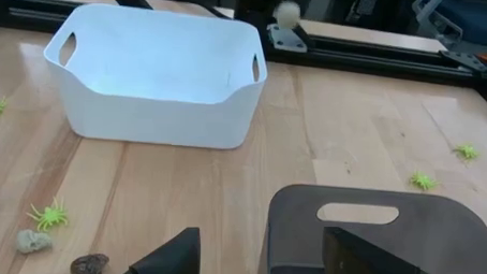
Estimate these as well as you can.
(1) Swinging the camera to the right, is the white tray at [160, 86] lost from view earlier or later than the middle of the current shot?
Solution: earlier
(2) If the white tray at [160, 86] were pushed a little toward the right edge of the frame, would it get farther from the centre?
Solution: no
